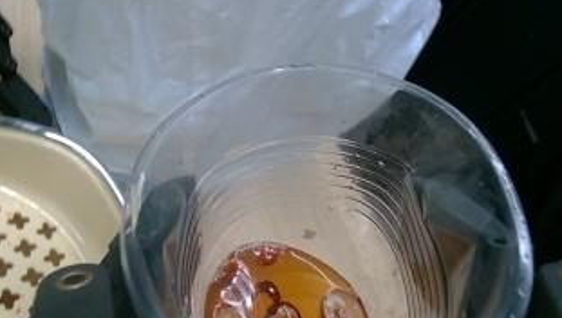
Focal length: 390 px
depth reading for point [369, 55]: 0.8 feet
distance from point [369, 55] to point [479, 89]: 4.8 feet
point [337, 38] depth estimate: 0.7 feet
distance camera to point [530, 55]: 4.5 feet
